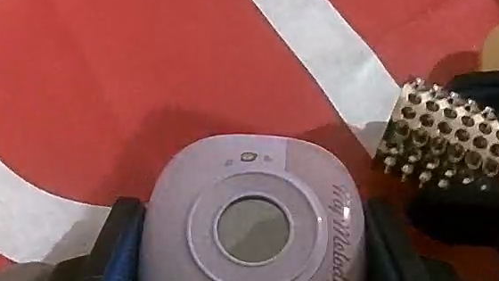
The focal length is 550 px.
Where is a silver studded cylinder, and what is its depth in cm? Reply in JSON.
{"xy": [445, 141], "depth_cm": 12.0}
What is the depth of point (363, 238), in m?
0.10
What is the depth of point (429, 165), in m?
0.12
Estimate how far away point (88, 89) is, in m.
0.15
